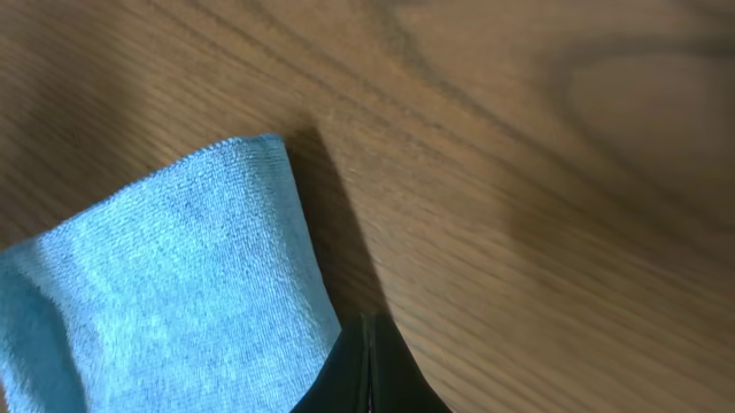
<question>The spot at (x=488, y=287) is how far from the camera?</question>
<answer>165 millimeters</answer>
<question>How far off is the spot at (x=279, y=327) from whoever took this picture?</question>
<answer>148 millimeters</answer>
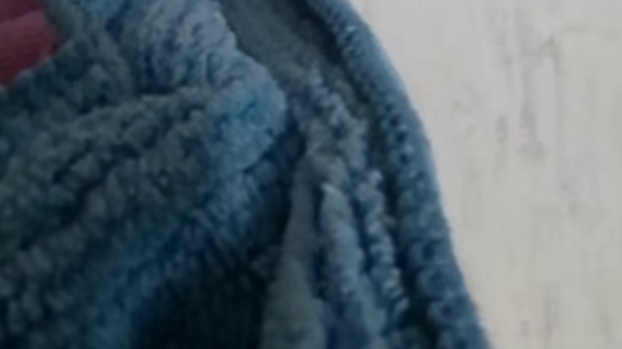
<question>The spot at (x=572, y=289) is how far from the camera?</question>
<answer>263 millimeters</answer>
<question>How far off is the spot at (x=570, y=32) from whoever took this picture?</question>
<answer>215 millimeters</answer>
